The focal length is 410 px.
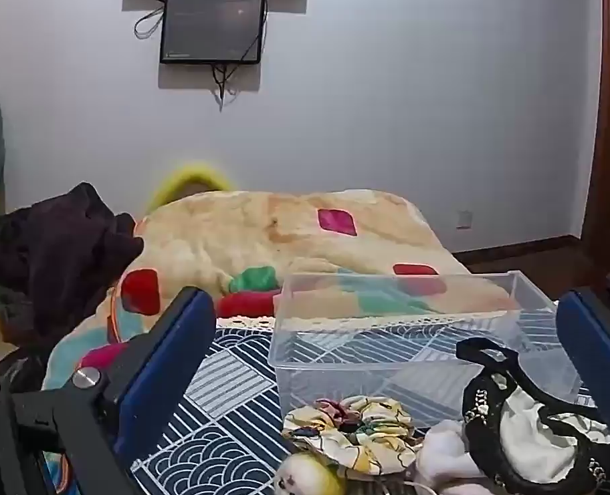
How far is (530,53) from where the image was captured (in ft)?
5.510

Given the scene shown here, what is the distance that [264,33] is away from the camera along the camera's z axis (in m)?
1.442

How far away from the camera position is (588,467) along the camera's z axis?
0.167m

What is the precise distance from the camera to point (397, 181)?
1.791 m

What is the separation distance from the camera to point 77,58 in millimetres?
1324

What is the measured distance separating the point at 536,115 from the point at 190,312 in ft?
7.282

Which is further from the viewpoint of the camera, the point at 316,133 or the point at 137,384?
the point at 316,133

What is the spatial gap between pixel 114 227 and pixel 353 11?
1.280 m

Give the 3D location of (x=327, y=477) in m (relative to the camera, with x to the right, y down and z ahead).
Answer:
(0.006, 0.139, 0.220)

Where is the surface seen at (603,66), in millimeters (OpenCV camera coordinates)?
(1647, -972, 1681)

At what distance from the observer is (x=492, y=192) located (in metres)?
1.932

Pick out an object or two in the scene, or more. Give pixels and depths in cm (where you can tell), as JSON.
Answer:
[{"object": "white cloth", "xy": [457, 474], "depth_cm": 21.1}, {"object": "black beaded pouch", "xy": [528, 437], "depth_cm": 21.3}, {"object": "crumpled cream blanket", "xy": [287, 237], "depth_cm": 84.3}, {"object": "blue patterned bed cover", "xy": [213, 471], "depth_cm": 26.2}, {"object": "empty clear plastic box", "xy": [407, 337]}, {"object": "yellow plush face toy", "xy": [310, 484], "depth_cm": 21.6}]

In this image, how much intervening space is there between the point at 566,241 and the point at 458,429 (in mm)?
2418

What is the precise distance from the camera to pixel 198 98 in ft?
4.886

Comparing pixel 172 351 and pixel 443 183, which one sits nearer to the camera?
pixel 172 351

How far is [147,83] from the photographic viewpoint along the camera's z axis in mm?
1425

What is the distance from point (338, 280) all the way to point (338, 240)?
0.405 metres

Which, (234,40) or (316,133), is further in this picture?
(316,133)
